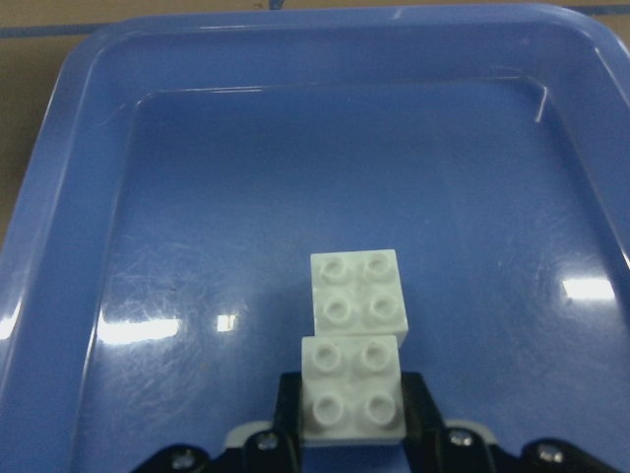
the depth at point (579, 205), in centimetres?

Around 21 centimetres.

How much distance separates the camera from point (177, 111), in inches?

Its depth is about 9 inches.

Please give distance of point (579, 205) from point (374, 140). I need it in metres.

It comes to 0.10 metres.

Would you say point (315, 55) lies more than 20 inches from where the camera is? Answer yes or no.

no

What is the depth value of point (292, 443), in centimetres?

12 centimetres from the camera.

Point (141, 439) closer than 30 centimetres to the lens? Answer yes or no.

yes

